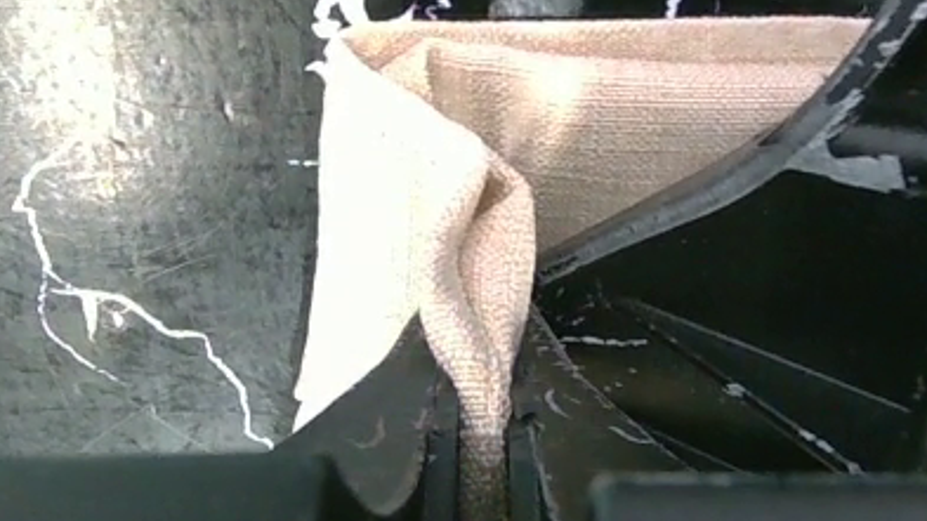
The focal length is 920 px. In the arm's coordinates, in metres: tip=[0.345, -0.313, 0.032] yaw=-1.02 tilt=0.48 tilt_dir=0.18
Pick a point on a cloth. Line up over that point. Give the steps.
Cloth: pixel (439, 170)
Spot straight below the gripper: (472, 259)
Offset right in the image ~ -0.009 m
Offset up in the image ~ 0.028 m
Image right, in the arm's axes = (cos(yaw), sin(yaw)) = (cos(-1.02), sin(-1.02)) = (0.523, -0.852)
Image up, in the arm's axes = (-sin(yaw), cos(yaw)) = (0.852, 0.523)
Move = offset right * image right + offset up * image up = -0.009 * (0.523, -0.852) + 0.028 * (0.852, 0.523) = (0.019, 0.022) m
Target = tip + move = (0.345, -0.313) + (0.019, 0.022) = (0.364, -0.291) m
Distance to move = sqrt(0.019**2 + 0.022**2) = 0.029 m
Lined up to begin with (within 0.02 m)? 0.029 >= 0.02, so no
